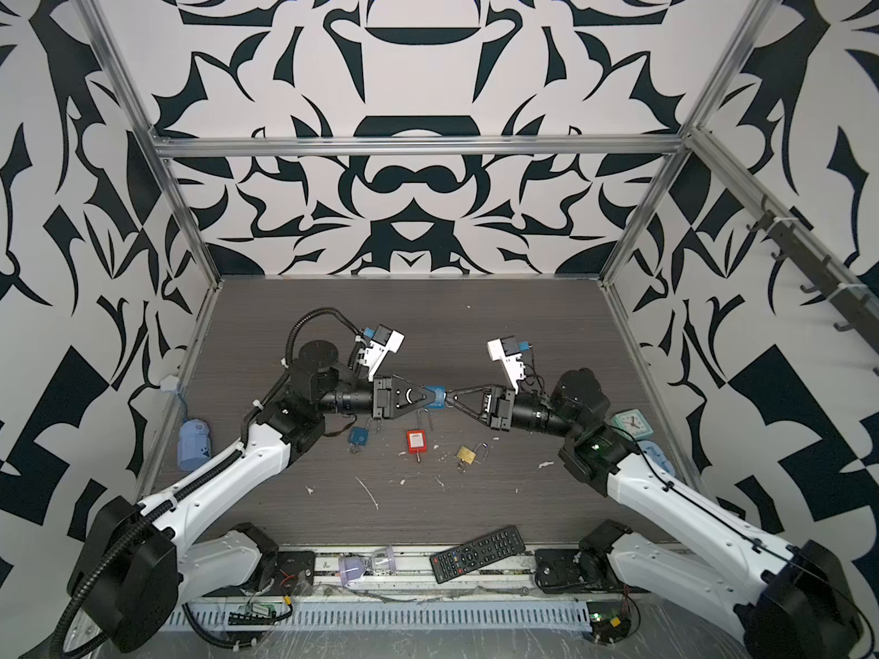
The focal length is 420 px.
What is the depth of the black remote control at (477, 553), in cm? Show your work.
Edges: (431, 571), (523, 535)
Real size ~ 18.2 cm
Size in the image = sqrt((523 - 431)**2 + (571 - 535)**2) = 99 px
Distance = focal length * real size / size in the image = 420 * 18.2 / 99 = 77.2 cm
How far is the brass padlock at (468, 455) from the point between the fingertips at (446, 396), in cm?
28.6
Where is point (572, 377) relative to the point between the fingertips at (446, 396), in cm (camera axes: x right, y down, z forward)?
16.6, -4.4, -9.2
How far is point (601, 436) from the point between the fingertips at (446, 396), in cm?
23.2
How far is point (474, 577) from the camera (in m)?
0.76
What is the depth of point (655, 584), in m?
0.57
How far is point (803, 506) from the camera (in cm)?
68.3
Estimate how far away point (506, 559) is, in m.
0.77
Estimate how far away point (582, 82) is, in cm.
86.7
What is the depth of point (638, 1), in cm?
76.1
